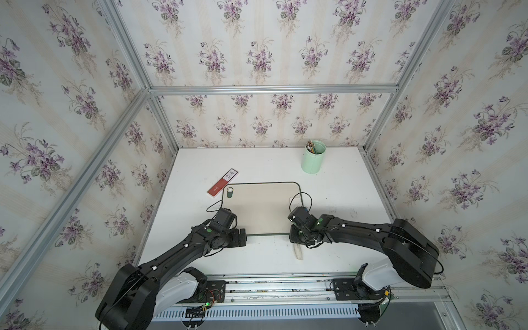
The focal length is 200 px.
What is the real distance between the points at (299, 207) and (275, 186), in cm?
34.8
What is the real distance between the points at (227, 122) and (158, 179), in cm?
48.4
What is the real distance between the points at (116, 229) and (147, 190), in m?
0.24
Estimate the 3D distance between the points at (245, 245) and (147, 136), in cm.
68.4
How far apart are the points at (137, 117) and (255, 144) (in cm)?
63.3
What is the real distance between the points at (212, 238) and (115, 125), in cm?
57.3
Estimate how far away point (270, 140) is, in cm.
124.2
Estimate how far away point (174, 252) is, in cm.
50.4
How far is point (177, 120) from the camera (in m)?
1.13
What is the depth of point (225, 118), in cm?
112.5
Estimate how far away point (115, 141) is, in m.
0.72
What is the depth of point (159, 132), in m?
1.10
